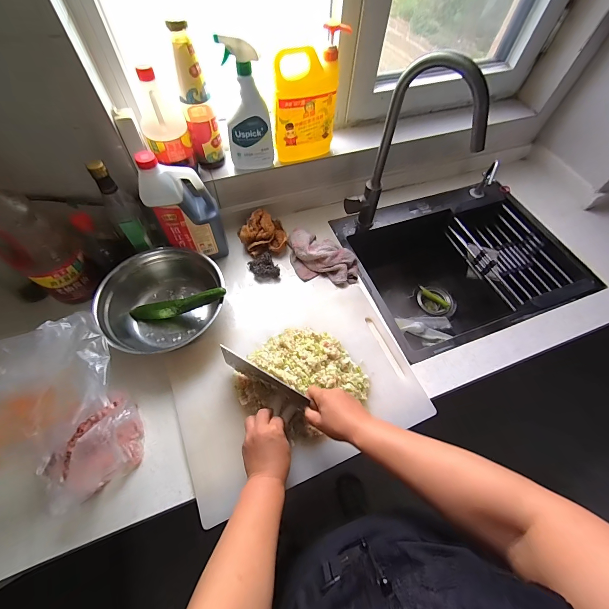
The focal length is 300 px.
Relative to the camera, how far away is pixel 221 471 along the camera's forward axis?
55.1 centimetres

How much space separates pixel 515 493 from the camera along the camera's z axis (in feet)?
1.024

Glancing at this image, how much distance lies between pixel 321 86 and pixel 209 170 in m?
0.321

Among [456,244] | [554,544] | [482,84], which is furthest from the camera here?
[456,244]

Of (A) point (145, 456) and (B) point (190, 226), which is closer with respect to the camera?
(A) point (145, 456)

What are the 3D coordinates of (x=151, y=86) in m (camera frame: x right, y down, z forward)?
(-0.285, -0.406, 0.561)

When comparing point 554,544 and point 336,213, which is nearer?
point 554,544

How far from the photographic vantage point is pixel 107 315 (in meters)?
0.625

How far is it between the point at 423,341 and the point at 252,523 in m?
0.745

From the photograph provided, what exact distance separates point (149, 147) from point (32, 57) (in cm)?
23.9

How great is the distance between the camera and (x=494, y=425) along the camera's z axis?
1767mm

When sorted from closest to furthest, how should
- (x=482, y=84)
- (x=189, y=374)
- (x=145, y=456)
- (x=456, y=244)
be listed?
(x=482, y=84) → (x=145, y=456) → (x=189, y=374) → (x=456, y=244)

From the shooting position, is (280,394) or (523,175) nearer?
(280,394)

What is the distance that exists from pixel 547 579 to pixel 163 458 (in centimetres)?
55.3

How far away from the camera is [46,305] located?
740 mm

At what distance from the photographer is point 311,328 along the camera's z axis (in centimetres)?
66.6

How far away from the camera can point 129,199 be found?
2.142ft

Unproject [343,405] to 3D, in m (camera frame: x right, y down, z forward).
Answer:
(0.060, 0.156, 0.466)

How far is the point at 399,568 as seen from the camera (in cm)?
29.4

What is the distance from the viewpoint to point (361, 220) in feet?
2.867

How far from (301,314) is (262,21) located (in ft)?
2.246

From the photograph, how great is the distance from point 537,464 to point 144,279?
206.2 cm

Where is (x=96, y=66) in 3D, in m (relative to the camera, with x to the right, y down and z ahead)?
(-0.394, -0.450, 0.571)
